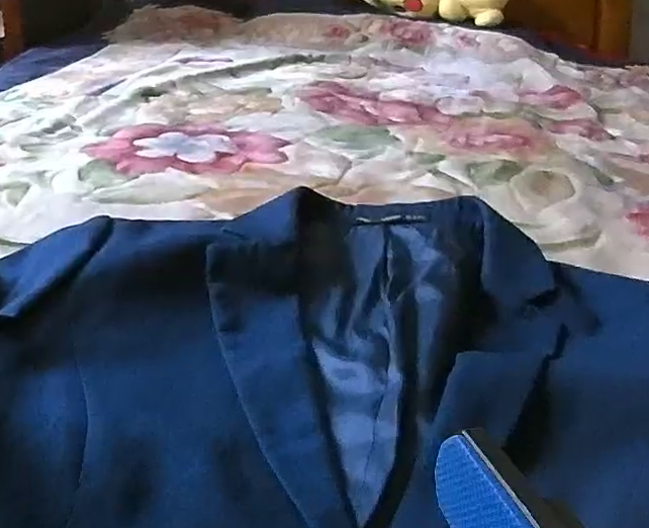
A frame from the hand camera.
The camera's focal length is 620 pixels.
(1) Would you say the spot at (104, 349) or the spot at (331, 328) is farther from the camera?
Solution: The spot at (331, 328)
(2) What's the distance to the spot at (19, 11) from the camera position? Measure in cm. Roughly is fine.
Solution: 109cm
(3) How much farther away does the spot at (540, 180) sit than the spot at (372, 367)? Measure in cm. Roughly is fine.
Solution: 32cm
(4) Where along the depth axis is the spot at (558, 122), counting from the camera? Measure in cm. Roughly is fine.
Solution: 89cm
